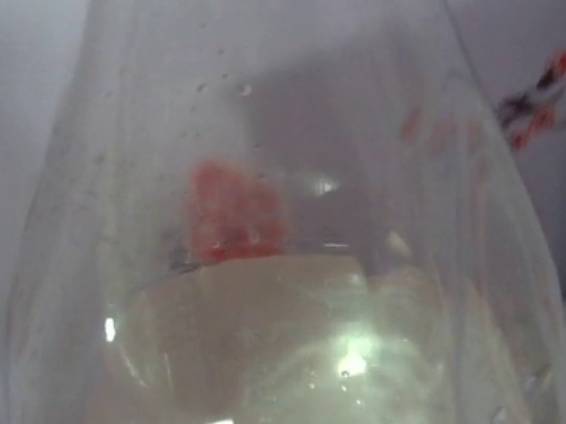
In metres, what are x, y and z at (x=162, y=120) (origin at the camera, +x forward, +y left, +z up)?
(0.346, 0.068, 0.051)

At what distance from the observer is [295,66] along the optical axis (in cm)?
34.8

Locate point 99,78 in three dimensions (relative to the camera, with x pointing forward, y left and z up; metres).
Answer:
(0.321, 0.096, 0.070)

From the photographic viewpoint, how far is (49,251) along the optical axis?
0.38m

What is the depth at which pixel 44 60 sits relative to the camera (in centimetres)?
31.3

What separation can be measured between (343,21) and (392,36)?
1.33 inches

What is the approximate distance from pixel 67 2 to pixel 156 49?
48 mm

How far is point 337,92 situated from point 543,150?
0.579 feet

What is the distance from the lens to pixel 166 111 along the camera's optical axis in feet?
1.12

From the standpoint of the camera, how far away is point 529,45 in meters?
0.39

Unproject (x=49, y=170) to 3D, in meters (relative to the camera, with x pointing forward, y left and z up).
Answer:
(0.347, 0.133, 0.023)

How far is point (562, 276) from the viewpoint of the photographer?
0.53 m

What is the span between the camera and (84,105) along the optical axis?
328 mm

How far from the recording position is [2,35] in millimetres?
301

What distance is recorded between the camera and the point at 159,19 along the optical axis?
312 millimetres
